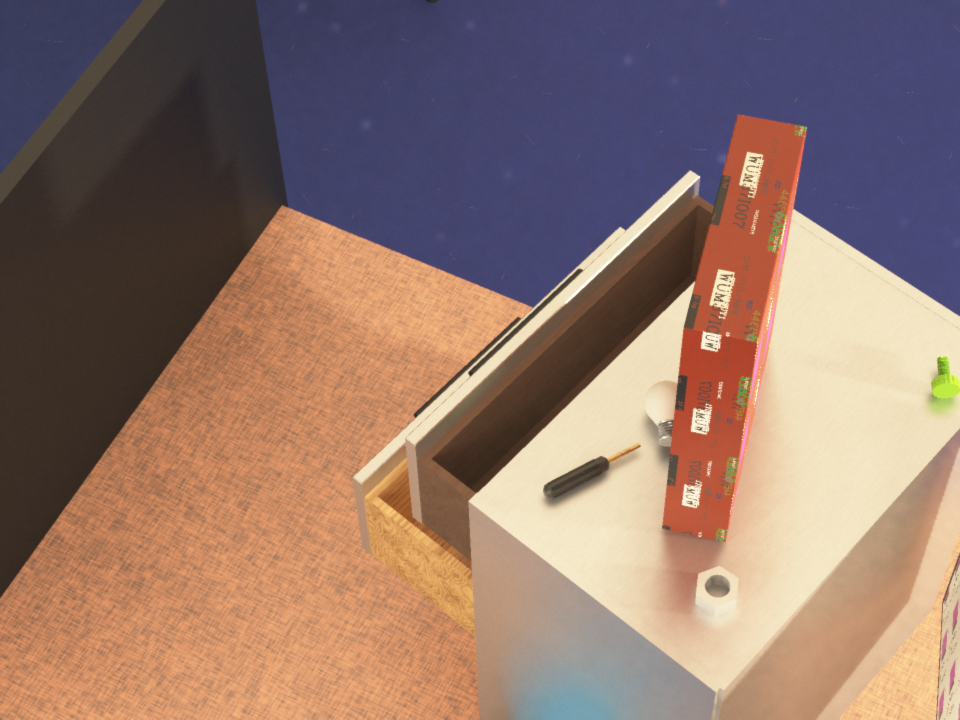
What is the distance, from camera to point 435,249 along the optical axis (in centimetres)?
341.7

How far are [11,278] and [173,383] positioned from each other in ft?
1.35

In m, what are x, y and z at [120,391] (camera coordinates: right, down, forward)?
(-0.395, 0.035, 2.278)

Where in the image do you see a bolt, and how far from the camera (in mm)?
[945,380], 1747 mm

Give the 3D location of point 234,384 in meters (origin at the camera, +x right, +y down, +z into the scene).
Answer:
(-0.278, 0.028, 2.348)

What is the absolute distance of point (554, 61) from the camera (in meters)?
3.64

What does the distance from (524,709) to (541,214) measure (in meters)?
1.60

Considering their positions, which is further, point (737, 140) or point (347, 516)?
point (347, 516)

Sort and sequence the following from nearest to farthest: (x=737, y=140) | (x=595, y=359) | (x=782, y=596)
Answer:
(x=737, y=140)
(x=782, y=596)
(x=595, y=359)

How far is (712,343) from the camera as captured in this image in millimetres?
1466

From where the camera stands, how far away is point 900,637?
6.945 feet

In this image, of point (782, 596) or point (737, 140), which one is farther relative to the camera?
point (782, 596)

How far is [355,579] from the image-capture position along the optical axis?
220.7cm

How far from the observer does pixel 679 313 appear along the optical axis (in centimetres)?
182.0

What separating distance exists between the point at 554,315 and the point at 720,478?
0.29 meters

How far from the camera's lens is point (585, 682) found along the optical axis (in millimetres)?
1804

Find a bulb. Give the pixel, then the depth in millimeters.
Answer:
(662, 408), 1728 millimeters

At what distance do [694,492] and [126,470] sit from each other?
0.86m

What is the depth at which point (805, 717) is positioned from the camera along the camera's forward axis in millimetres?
1959
